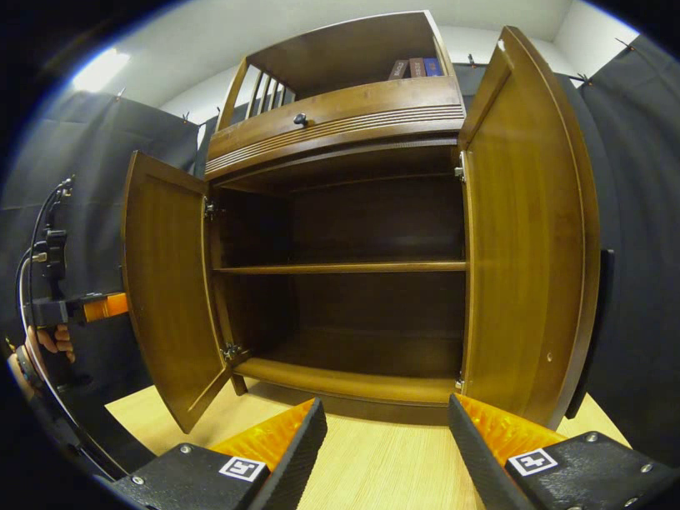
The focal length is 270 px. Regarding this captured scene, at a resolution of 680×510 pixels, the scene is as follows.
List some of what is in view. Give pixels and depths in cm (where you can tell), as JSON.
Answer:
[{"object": "pale table", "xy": [363, 487]}, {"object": "shoe cabinet", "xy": [347, 127], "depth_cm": 41.5}]

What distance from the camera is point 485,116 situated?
8.04 inches

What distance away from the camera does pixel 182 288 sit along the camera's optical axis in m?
0.46

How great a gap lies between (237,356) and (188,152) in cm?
137.5

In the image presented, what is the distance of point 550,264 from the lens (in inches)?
4.38

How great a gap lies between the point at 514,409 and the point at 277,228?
77.5 cm

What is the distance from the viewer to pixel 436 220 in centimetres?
67.0

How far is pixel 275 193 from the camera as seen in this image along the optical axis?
2.528 feet

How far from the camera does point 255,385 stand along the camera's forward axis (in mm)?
654

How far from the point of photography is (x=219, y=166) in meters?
0.54

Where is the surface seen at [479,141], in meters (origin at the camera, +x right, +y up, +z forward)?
(0.149, 0.150, 0.246)

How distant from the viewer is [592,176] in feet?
0.23

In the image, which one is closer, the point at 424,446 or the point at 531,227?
the point at 531,227

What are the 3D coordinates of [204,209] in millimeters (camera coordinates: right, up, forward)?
(-309, 120, 546)

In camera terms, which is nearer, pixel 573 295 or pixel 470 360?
pixel 573 295

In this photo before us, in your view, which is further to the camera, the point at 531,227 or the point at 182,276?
the point at 182,276

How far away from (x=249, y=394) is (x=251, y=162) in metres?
0.64

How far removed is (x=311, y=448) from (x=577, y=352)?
141 mm
